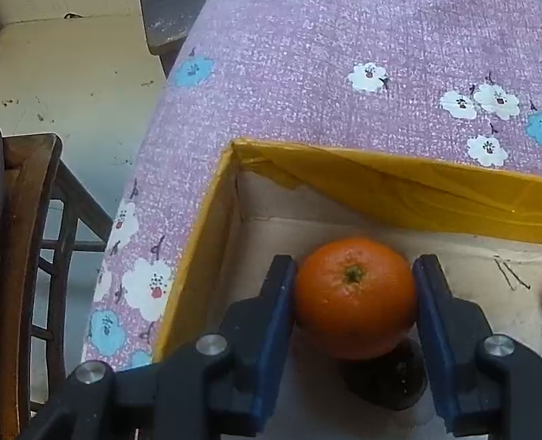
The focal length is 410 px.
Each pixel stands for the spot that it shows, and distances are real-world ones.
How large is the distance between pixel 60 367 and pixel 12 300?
141mm

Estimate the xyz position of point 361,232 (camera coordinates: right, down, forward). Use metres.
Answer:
(0.032, 0.005, 0.147)

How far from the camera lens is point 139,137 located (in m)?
1.13

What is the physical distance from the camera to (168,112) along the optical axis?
0.603 feet

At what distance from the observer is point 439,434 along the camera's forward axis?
0.12 meters

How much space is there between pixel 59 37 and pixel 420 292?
65.72 inches

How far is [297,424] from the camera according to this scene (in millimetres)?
123

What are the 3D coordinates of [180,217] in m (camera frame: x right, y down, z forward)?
(-0.036, 0.000, 0.160)

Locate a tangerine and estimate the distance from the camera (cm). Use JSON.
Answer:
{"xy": [356, 295], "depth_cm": 10.3}

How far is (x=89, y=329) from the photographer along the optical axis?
14.7 centimetres

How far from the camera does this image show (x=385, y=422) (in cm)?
12.2

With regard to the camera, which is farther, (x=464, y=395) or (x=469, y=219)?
(x=469, y=219)

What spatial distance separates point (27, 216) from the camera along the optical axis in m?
0.47

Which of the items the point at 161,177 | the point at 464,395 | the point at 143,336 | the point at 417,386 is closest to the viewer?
the point at 464,395

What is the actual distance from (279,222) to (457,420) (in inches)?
3.83

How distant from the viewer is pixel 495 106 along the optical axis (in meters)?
0.18

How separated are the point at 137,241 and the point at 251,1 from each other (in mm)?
149

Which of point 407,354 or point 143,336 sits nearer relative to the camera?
point 407,354
